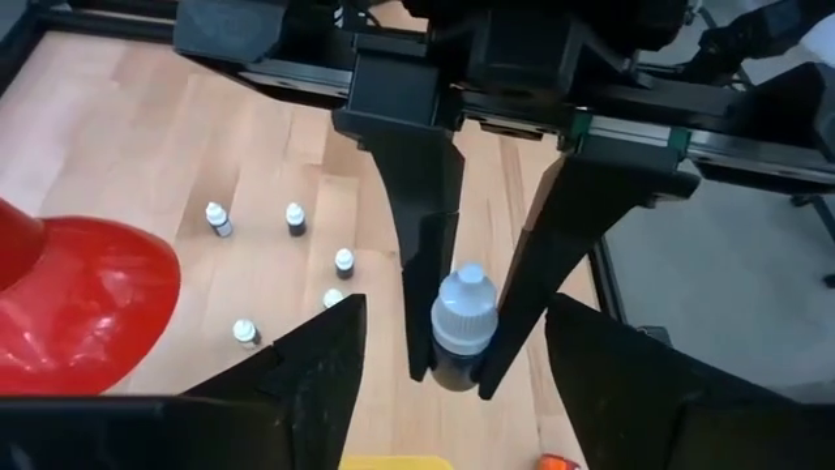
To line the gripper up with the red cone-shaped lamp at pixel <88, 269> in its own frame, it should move 0.189 meters to the left and 0.036 meters down.
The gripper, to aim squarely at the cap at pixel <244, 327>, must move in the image down.
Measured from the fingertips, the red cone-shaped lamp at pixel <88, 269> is 0.221 meters away.
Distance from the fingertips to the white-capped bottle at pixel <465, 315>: 0.002 meters.
